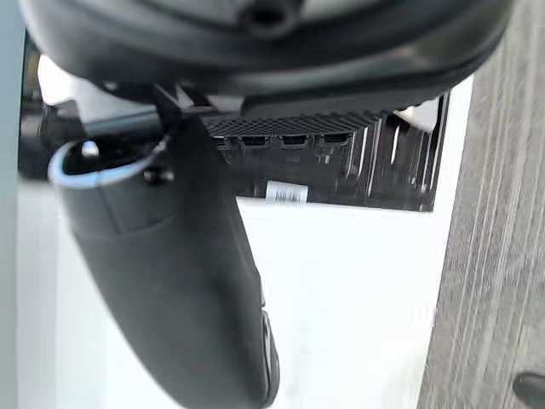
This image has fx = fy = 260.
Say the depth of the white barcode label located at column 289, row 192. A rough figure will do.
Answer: 27 centimeters
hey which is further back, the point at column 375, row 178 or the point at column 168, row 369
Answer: The point at column 375, row 178
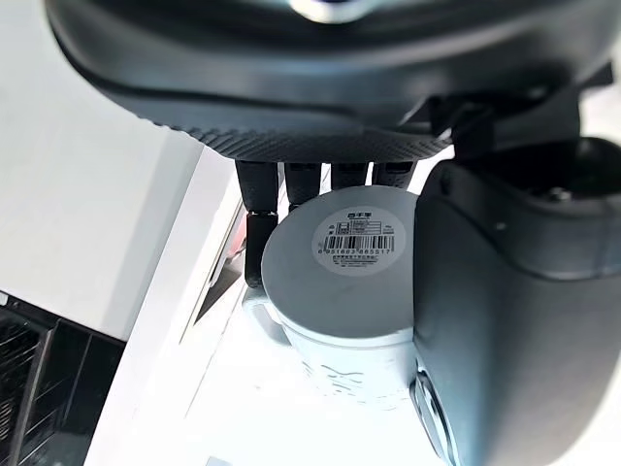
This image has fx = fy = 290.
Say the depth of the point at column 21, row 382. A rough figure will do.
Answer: 40 centimeters
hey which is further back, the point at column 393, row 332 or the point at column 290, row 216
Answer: The point at column 290, row 216
